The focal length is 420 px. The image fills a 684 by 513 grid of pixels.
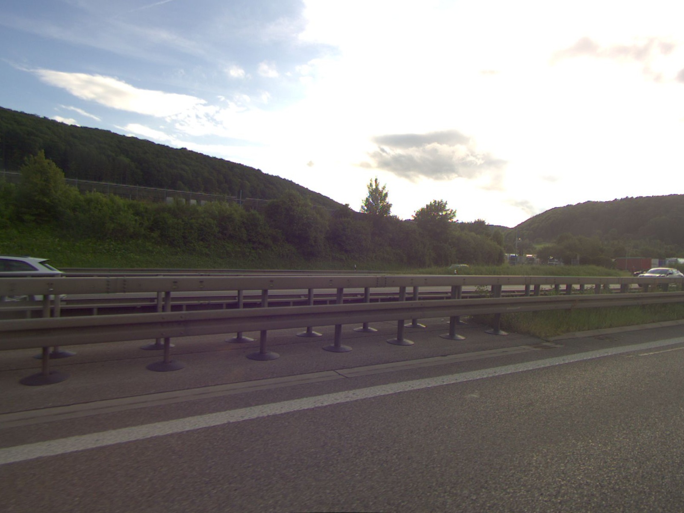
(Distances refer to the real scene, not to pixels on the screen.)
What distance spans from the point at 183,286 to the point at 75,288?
1.21 meters

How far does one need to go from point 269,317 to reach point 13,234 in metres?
34.0

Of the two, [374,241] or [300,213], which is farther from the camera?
[374,241]

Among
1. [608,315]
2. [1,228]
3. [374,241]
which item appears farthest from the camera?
[374,241]

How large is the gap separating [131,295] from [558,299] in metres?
8.94

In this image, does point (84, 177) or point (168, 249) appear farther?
point (84, 177)

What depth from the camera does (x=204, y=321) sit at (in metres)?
5.53

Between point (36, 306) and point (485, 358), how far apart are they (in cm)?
664

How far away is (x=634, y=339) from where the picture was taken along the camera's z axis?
8.51 meters

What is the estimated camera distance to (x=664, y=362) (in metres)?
6.57

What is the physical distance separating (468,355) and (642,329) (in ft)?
19.6

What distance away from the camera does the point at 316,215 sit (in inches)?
1785

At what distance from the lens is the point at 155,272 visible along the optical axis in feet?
21.9

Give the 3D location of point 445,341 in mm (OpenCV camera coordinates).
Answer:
(1881, 1484, 7605)

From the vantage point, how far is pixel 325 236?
160ft

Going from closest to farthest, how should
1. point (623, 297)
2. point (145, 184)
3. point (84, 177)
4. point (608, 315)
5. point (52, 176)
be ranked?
point (608, 315) < point (623, 297) < point (52, 176) < point (84, 177) < point (145, 184)

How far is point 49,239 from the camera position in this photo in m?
32.2

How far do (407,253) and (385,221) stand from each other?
16.1 feet

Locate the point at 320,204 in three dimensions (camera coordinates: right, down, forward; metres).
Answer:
(-2.42, -5.70, 48.55)

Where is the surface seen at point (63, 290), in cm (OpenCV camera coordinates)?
(-321, 37, 485)

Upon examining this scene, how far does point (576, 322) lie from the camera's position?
9.63 m

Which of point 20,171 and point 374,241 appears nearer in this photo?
point 20,171

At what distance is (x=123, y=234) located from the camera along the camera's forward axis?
35638 mm
